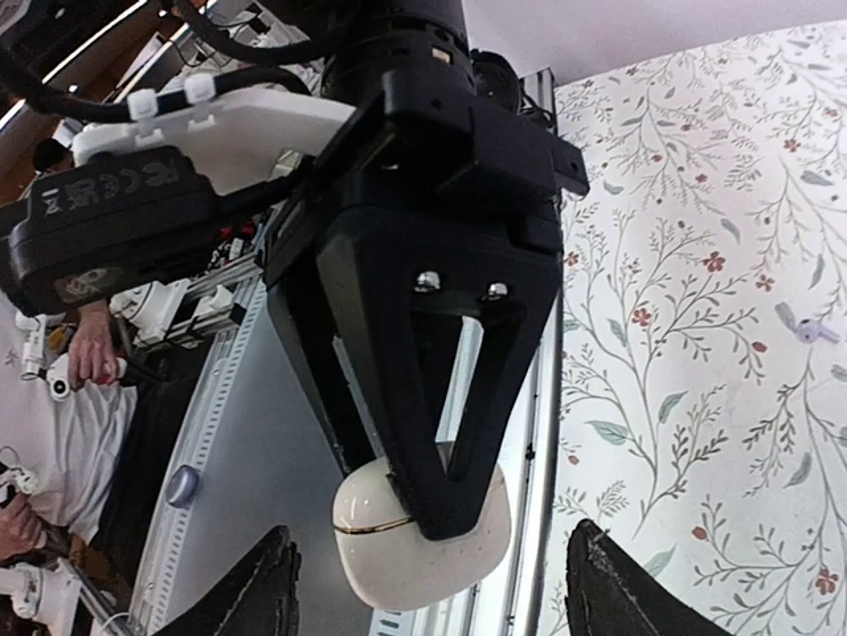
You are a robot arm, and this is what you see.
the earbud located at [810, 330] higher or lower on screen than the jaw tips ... Higher.
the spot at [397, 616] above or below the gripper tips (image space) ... Below.
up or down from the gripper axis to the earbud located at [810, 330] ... Down.
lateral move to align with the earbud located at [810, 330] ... 10.5 inches right.
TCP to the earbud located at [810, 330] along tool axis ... 5.6 inches.
